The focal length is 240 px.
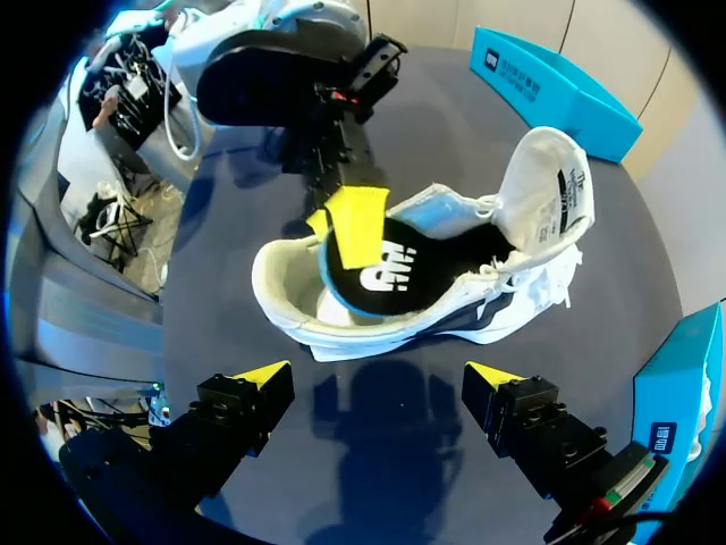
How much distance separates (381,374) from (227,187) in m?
0.335

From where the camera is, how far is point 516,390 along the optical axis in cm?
6.5

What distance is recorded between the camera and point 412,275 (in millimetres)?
138

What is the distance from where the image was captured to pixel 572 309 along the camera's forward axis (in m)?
0.212

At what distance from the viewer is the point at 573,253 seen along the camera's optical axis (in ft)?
0.573

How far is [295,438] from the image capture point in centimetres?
18.3

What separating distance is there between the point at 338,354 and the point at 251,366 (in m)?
0.099

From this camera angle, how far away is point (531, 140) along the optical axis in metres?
0.087

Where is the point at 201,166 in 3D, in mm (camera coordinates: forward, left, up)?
(320, 336, 213)

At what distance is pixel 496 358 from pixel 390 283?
149mm

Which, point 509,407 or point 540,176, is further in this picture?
point 540,176

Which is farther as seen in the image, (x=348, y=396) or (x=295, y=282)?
(x=348, y=396)

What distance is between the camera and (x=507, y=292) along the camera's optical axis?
155 mm

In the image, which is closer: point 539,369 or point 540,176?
point 540,176

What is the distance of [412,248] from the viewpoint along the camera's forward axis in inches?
5.61

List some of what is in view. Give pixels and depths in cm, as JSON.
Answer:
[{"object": "light sneaker", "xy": [420, 324], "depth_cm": 12.9}]

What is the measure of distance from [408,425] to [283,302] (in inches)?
6.24

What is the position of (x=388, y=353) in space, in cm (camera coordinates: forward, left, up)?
(21.0, -0.9, -6.8)
